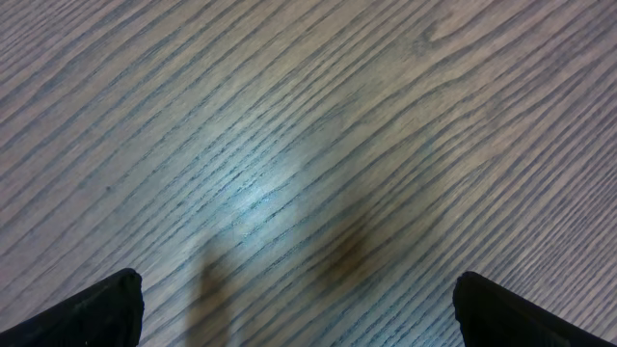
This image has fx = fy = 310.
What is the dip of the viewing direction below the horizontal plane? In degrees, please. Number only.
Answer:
82
